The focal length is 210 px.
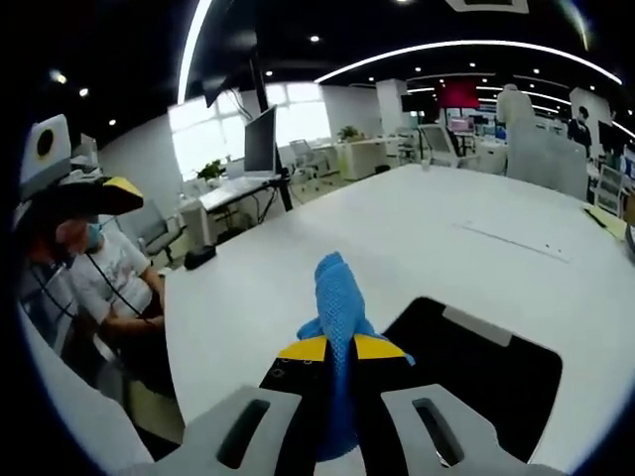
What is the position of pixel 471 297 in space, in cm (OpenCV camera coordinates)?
(19.0, 7.3, 22.8)

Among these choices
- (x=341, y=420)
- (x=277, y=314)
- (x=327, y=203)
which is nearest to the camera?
(x=341, y=420)

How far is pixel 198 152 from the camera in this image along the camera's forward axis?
11.381 feet

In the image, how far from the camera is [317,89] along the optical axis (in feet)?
14.986

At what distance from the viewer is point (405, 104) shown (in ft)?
9.993

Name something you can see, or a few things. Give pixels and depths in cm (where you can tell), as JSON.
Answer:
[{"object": "seated person", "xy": [104, 283]}, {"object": "mirror", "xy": [485, 383]}, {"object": "blue cloth", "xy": [339, 294], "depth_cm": 12.2}, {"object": "monitor", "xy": [260, 139], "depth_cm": 68.7}]

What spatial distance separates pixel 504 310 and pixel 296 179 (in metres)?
4.550

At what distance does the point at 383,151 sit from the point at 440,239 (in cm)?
407.3

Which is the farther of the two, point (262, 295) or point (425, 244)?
point (425, 244)

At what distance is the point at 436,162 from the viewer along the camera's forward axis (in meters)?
1.892

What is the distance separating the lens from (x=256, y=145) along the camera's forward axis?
0.728 metres

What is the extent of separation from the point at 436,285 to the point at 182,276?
544mm

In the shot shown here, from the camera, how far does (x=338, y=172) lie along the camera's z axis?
4628mm

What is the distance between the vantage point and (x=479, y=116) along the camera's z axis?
4613 mm

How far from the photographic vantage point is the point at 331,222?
51.7cm

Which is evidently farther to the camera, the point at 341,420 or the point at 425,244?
the point at 425,244

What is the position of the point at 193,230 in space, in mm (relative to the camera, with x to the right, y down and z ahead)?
(-1442, -139, 1881)

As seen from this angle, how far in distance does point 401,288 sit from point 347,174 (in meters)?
3.860
